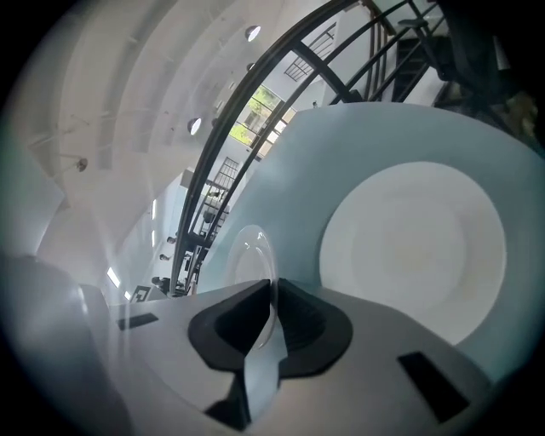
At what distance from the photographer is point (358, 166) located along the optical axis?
0.147 meters

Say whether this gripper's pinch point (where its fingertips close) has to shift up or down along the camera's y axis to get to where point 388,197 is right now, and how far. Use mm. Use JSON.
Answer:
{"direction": "up", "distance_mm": 71}

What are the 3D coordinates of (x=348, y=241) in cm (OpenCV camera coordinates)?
(7.6, 2.5, 11.9)

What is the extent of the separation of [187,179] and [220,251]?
5740 mm

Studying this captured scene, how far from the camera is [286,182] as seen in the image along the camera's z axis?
28.6 cm

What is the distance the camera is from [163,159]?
350.6 centimetres

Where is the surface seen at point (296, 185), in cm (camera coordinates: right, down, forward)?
(4.6, -6.4, 25.0)

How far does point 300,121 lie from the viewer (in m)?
0.377

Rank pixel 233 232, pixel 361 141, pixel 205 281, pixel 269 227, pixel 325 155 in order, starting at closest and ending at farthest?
pixel 361 141
pixel 325 155
pixel 269 227
pixel 233 232
pixel 205 281

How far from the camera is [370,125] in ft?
0.472

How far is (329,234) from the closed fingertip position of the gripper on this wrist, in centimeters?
8.2

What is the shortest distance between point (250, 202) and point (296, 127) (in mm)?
303

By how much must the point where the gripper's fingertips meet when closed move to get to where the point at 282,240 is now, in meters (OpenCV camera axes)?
(0.022, -0.012, 0.116)

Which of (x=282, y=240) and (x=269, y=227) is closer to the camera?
(x=282, y=240)

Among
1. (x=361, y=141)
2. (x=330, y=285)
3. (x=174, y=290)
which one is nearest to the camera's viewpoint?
(x=330, y=285)

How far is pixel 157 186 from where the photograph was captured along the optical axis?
2.790m

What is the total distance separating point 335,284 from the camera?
11.4cm

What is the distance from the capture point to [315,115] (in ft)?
0.991

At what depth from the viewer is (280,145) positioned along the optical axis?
433 mm

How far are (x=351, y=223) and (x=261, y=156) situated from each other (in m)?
8.151

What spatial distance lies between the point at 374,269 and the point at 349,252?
0.029 metres

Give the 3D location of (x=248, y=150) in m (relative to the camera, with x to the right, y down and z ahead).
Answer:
(-1.465, -3.861, 6.839)

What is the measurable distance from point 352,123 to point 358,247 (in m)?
0.212

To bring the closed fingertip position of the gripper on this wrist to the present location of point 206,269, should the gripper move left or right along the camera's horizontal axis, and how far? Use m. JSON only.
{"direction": "left", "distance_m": 0.400}

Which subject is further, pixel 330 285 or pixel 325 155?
pixel 325 155

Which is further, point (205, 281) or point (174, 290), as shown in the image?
point (174, 290)

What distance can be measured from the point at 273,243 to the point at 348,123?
26.7 centimetres
